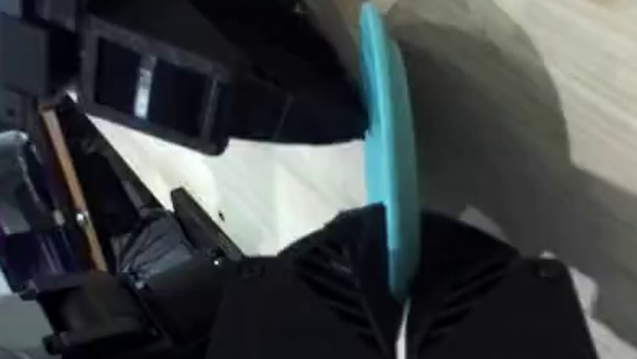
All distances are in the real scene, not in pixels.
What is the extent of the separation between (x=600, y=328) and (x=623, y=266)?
3.0 centimetres

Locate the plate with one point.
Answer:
(386, 139)

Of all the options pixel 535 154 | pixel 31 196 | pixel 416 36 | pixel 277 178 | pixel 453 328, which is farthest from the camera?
pixel 31 196

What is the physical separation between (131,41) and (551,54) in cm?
13.4

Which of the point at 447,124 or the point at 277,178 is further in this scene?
the point at 277,178

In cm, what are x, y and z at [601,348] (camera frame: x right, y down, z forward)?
(9.8, 5.9, 19.5)

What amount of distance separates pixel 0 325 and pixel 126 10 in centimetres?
27.0

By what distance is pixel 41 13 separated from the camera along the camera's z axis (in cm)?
20.0

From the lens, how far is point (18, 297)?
0.422m

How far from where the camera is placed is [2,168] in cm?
205.2

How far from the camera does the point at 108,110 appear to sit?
219 millimetres

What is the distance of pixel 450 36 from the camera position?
0.202 meters

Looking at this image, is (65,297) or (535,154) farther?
(65,297)

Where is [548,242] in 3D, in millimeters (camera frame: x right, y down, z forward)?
(79, 22, 198)

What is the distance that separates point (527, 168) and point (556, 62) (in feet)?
0.130

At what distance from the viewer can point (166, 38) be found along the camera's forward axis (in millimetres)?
204

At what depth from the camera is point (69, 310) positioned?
0.423 meters

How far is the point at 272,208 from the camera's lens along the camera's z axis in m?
0.395
